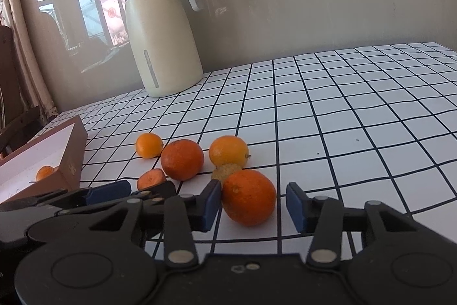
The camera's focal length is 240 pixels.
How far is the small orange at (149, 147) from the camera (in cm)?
27.7
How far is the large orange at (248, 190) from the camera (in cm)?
16.4
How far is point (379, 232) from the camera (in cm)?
6.5
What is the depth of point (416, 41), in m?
0.483
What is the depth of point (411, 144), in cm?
19.7
